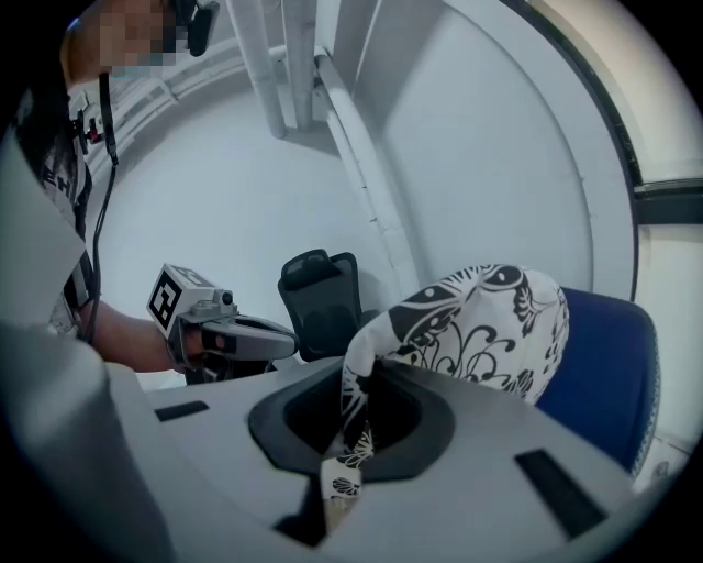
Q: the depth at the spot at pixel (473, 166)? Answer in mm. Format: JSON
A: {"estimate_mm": 371}
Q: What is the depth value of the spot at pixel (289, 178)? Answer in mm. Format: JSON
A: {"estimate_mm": 1016}
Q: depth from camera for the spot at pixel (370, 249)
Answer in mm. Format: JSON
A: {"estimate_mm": 1165}
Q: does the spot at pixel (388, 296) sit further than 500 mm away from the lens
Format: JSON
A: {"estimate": true}
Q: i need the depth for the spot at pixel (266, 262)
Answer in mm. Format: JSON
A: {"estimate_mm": 1048}
